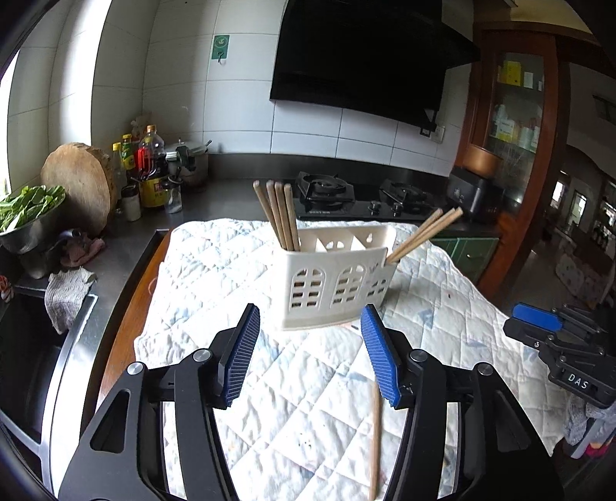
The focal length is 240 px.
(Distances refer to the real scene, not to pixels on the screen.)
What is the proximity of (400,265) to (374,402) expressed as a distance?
352 mm

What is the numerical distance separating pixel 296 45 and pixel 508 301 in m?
1.956

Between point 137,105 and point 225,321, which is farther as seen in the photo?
point 137,105

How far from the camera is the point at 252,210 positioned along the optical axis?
76.2cm

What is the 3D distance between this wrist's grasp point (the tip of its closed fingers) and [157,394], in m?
0.091

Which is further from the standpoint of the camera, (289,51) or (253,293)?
(289,51)

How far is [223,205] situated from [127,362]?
24.22 inches

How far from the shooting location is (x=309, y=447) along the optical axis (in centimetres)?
19.7

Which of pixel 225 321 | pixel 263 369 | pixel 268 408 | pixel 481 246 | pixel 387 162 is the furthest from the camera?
pixel 387 162

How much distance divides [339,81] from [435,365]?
3.681 feet

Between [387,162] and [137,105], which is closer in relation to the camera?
[137,105]

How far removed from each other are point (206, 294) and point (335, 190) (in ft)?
2.161

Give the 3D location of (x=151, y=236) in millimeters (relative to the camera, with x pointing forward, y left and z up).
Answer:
(550, 439, 35)

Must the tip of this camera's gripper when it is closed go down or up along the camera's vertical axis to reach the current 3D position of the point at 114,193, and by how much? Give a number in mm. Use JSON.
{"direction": "up", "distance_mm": 185}

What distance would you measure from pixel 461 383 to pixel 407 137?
1.367m

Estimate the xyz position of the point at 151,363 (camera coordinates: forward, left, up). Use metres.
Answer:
(0.246, 0.220, -0.159)

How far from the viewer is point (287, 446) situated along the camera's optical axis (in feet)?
0.645

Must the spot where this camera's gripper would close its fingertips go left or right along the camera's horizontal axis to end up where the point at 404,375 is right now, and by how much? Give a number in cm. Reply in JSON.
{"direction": "right", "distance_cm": 3.3}

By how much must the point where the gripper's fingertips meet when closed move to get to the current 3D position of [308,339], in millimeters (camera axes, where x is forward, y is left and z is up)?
(207, 2, -100)

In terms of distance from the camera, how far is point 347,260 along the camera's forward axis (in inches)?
11.89

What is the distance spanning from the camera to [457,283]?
1.637 ft

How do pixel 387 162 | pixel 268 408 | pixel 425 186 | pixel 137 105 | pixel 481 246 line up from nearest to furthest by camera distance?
pixel 268 408
pixel 137 105
pixel 481 246
pixel 387 162
pixel 425 186

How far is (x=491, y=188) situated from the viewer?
0.895 meters

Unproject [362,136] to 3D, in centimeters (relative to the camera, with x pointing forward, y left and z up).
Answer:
(110.6, -26.8, 57.8)

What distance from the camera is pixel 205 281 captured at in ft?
1.357

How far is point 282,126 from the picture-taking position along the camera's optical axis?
3.277 ft

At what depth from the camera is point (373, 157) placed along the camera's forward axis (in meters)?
1.183
